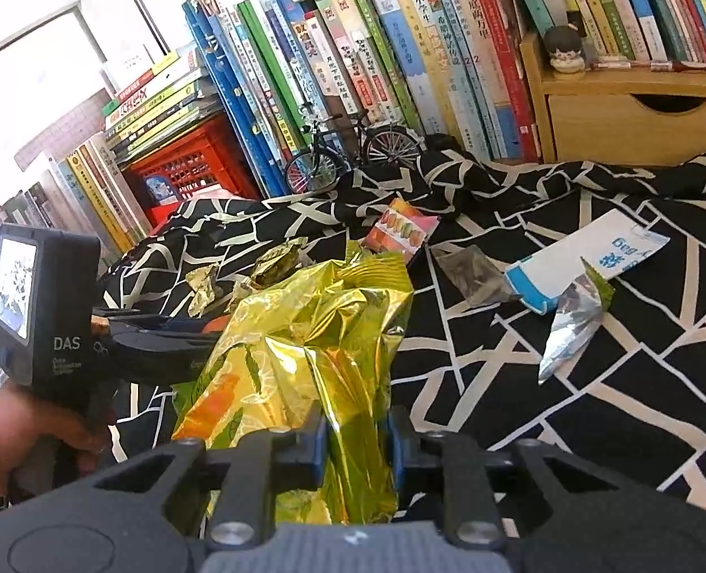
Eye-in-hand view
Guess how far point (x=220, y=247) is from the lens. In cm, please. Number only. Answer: 49.5
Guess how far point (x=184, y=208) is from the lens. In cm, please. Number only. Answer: 52.0
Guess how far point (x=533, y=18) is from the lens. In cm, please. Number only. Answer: 30.2
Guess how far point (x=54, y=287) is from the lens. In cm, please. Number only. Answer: 15.8
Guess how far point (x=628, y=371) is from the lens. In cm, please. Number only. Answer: 18.9
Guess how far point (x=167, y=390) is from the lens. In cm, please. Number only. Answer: 32.7
